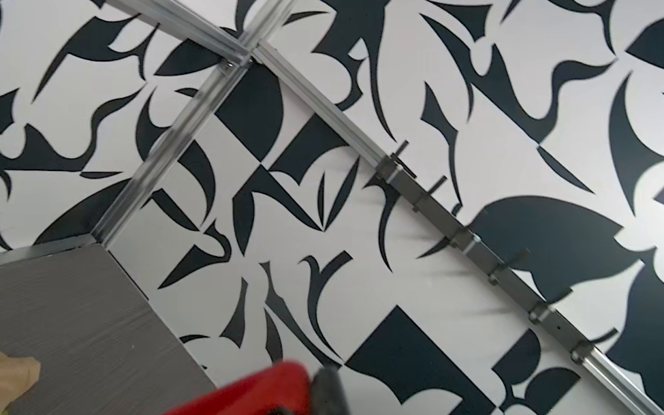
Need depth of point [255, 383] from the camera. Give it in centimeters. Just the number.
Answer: 10
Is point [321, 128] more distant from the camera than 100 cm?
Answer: No
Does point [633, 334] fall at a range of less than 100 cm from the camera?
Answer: Yes
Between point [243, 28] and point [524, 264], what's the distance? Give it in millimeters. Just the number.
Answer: 593
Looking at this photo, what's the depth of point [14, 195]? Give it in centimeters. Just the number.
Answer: 60
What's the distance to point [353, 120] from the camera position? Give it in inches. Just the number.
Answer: 31
